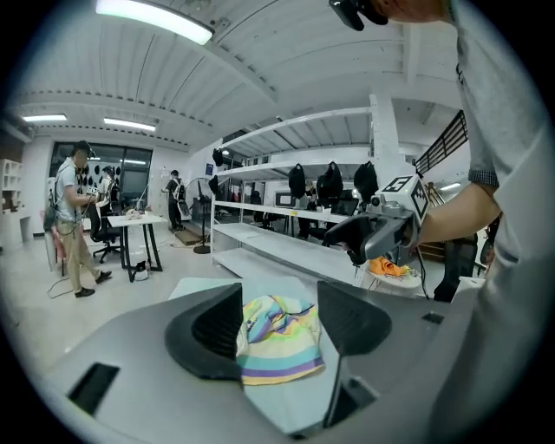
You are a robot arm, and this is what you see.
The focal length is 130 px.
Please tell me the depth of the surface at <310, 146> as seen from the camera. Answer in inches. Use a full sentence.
In this image, the depth of the surface at <310, 146> is roughly 59.7 in.
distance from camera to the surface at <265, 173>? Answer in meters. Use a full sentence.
The z-distance from the camera to the surface at <265, 173> is 1.507 m.
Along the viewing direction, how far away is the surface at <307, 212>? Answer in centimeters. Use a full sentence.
The distance between the lens and the surface at <307, 212> is 99.9 cm.
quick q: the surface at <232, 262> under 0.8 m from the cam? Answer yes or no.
no
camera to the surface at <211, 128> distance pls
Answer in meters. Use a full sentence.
Along the camera's viewing axis, the surface at <211, 128> is 2.648 m out.
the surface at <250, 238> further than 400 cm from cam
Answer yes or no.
no
